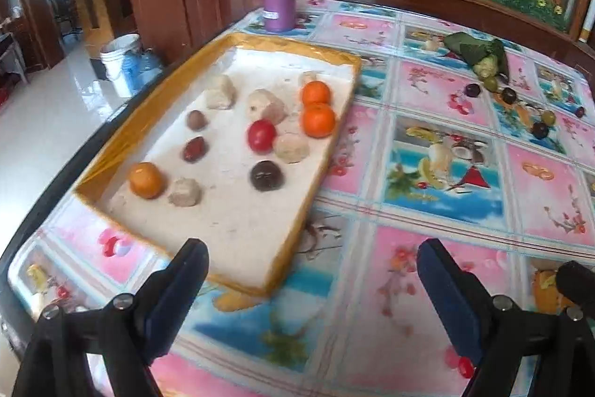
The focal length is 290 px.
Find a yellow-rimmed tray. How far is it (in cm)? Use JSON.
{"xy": [100, 162], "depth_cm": 20.7}
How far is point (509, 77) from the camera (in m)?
0.390
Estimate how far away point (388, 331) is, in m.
0.163
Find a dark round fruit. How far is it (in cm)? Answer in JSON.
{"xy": [265, 174], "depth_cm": 23.0}
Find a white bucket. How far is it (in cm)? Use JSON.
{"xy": [117, 58], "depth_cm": 140.4}
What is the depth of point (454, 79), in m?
0.390
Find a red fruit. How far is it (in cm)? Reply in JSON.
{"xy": [261, 135], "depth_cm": 25.6}
